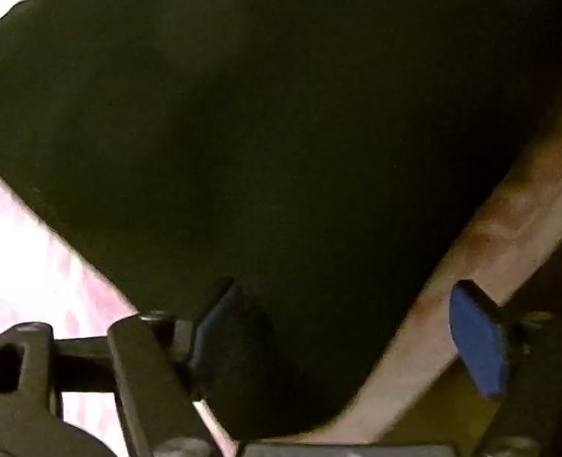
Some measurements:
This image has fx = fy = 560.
Input: Depth to the black garment located at [344, 36], please. Roughly is fine.
Output: 22 cm.
